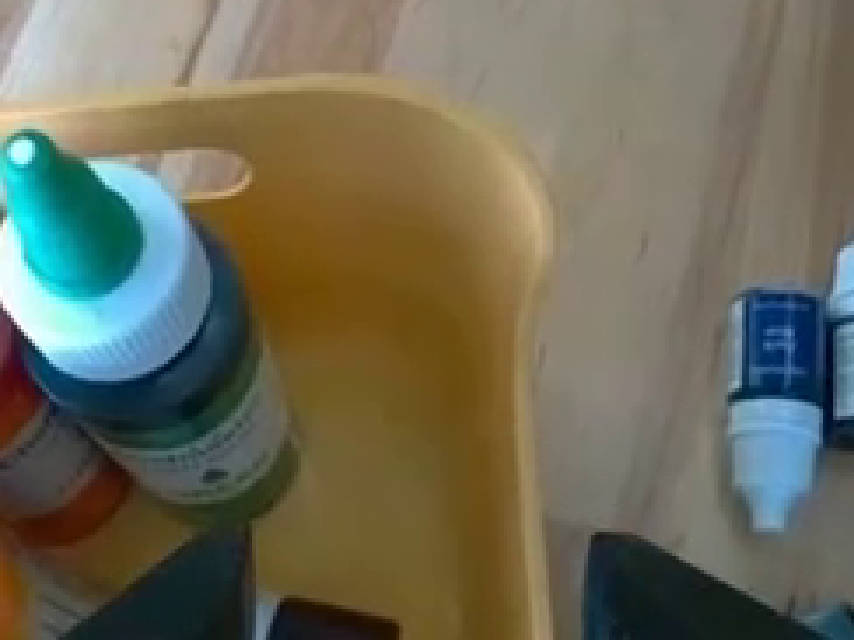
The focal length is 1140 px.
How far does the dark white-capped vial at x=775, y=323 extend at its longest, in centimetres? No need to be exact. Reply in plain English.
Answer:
I make the dark white-capped vial at x=775, y=323 about 5cm.
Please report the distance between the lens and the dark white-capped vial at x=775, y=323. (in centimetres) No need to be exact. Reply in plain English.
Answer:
Around 22cm.
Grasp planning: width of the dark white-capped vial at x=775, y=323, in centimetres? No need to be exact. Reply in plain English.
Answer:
Just about 2cm.
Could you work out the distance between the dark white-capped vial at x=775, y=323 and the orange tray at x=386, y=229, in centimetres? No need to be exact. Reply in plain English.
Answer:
About 8cm apart.
